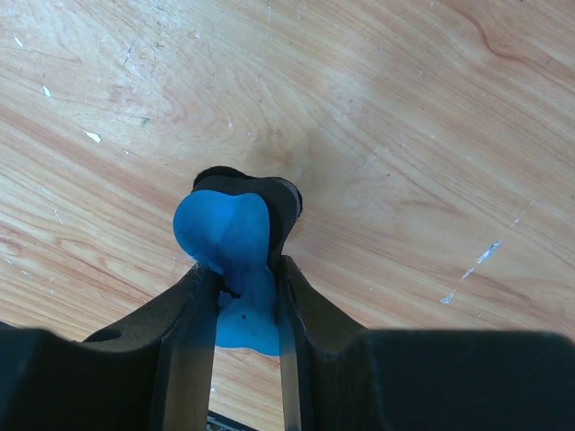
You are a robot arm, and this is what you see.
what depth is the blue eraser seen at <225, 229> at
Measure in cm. About 11 cm.
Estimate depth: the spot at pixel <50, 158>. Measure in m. About 0.17 m.
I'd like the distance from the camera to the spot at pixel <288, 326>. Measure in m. About 0.09 m.
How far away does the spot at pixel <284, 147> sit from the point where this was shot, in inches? About 7 in.
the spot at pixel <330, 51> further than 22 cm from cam No.
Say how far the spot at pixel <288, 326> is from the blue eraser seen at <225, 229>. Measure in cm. About 4 cm.
